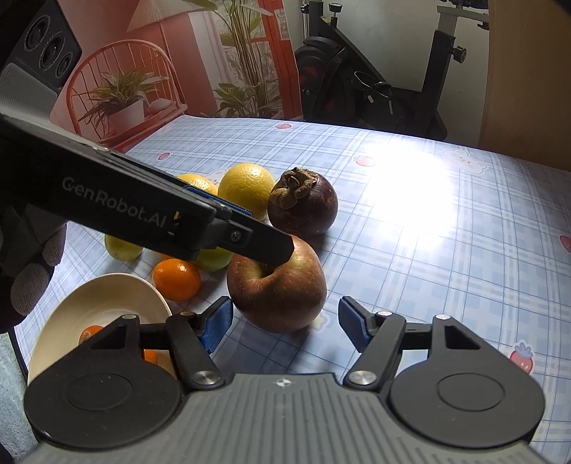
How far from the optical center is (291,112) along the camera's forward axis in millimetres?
1108

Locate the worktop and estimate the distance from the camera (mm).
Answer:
(445,250), 196 mm

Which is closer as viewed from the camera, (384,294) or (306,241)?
(384,294)

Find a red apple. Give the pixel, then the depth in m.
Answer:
[277, 285], 0.132 m

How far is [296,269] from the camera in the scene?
0.134 metres

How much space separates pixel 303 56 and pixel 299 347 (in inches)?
46.64

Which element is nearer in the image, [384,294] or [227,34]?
[384,294]

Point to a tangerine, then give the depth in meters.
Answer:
(176, 279), 0.197 meters

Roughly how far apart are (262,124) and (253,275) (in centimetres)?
38.0

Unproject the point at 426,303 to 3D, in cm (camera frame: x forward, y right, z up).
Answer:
(16.9, 10.3, -5.0)

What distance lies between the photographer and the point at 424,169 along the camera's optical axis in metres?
0.279

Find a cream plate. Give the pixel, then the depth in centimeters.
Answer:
(96, 296), 20.2 centimeters

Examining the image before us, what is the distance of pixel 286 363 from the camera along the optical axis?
6.40 inches

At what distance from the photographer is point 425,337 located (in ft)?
0.265

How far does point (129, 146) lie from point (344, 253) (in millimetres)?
905

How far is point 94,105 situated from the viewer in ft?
2.115

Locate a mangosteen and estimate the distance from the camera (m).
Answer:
(303,202), 0.201 m

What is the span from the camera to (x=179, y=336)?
2.96 inches

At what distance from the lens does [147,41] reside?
2.043 feet

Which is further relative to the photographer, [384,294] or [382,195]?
[382,195]

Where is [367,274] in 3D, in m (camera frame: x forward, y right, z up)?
(0.199, 0.065, -0.031)

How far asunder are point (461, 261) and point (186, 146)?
0.451 m
